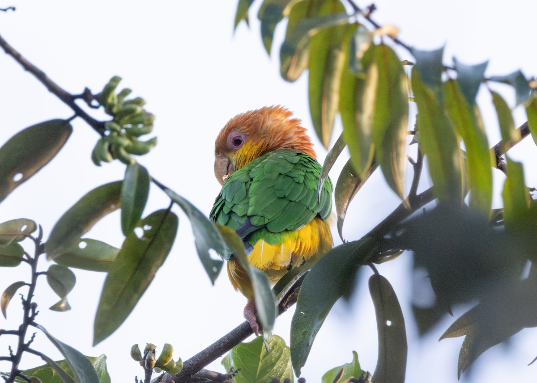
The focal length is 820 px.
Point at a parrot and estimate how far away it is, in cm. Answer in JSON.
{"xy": [270, 197], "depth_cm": 62.3}
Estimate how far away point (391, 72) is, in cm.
35.2
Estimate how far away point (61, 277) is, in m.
0.445
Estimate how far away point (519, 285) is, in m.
0.380
